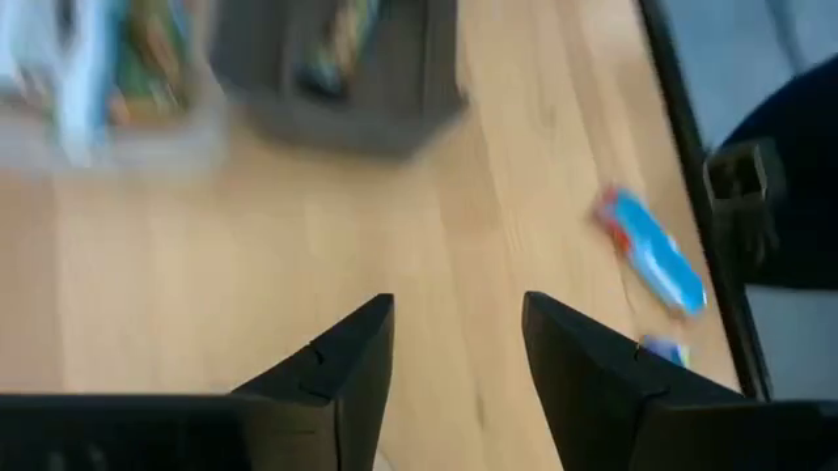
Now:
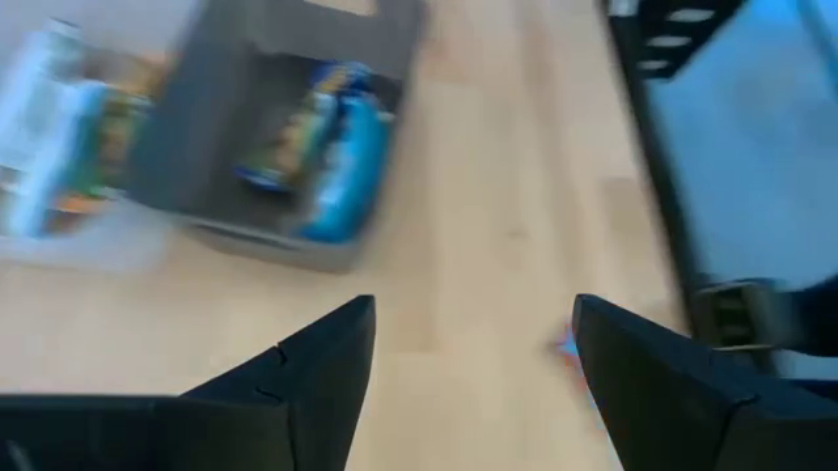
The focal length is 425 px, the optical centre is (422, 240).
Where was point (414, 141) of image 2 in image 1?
[447, 33]
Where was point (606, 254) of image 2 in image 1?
[624, 134]
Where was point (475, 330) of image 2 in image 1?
[527, 207]
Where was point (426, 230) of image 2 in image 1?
[472, 120]
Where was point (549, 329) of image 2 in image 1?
[585, 201]
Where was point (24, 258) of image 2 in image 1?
[82, 171]
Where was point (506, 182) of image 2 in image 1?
[535, 71]
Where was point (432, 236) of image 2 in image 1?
[478, 125]
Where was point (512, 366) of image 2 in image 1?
[560, 235]
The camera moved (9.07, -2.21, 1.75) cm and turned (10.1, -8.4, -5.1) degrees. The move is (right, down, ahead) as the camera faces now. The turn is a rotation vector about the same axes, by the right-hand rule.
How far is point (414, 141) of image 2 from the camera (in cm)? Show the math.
Match in image 1: (447, 33)
Lens distortion: small
Without the rotation = (447, 33) rotated by (-10.1, 8.4, 5.1) degrees = (521, 121)
Shift in x = 521 − 414 = 107 px
Pixels from centre = 521 − 422 = 99 px
Depth = (focal length × move right − pixels from centre × move ahead) ÷ shift = (425 × 9.07 − 99 × 1.75) ÷ 107 = (3854.75 − 173.25) ÷ 107 = 3681.5 ÷ 107 = 34.4 cm
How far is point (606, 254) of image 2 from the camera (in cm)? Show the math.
Match in image 1: (624, 134)
Lens distortion: small
Without the rotation = (624, 134) rotated by (-10.1, 8.4, 5.1) degrees = (706, 227)
Shift in x = 706 − 606 = 100 px
Pixels from centre = 706 − 422 = 284 px
Depth = (focal length × move right − pixels from centre × move ahead) ÷ shift = (425 × 9.07 − 284 × 1.75) ÷ 100 = (3854.75 − 497) ÷ 100 = 3357.75 ÷ 100 = 33.6 cm
